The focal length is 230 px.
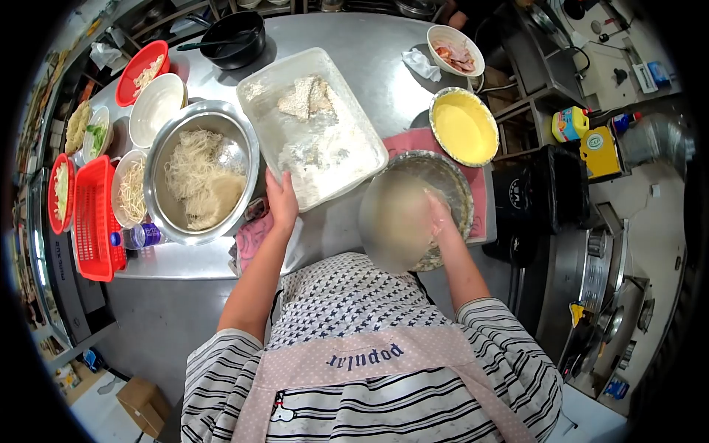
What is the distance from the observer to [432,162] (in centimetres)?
53.8

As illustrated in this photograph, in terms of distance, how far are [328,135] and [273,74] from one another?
230 millimetres

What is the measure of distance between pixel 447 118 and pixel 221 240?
0.734m

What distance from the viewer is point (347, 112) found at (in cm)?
55.2

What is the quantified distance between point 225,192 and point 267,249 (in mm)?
178

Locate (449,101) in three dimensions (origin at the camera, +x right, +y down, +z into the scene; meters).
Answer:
(0.286, -0.340, 0.595)

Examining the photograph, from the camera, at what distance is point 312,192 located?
0.548 m

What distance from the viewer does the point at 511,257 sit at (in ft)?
3.898

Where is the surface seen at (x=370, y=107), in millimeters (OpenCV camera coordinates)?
(42, -308, 614)

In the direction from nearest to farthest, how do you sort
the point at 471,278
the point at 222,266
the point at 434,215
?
the point at 471,278 < the point at 434,215 < the point at 222,266

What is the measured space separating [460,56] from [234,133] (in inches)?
28.87

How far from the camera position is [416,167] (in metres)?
0.572

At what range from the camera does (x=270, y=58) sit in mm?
580

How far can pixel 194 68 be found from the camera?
0.504 metres

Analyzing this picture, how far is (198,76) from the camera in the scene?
0.511m

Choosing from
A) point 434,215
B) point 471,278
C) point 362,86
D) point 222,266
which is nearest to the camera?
point 471,278

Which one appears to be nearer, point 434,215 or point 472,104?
point 434,215

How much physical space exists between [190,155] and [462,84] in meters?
0.874

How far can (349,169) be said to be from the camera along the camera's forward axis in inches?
22.22

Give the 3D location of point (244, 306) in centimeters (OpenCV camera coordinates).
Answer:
(-17.7, 14.8, 30.6)

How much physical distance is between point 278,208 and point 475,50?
819 mm

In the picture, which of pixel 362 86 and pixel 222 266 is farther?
pixel 362 86
